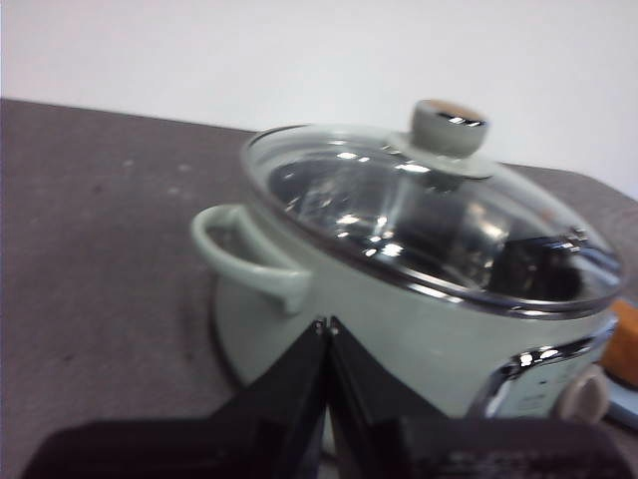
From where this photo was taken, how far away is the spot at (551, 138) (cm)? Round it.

105 centimetres, roughly.

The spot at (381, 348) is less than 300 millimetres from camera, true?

yes

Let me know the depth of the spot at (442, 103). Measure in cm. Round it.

It's roughly 27 centimetres from the lens.

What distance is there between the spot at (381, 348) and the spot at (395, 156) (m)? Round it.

That's roughly 0.12 metres.

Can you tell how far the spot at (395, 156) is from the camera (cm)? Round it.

Looks like 27 centimetres.

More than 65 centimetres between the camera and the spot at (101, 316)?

no

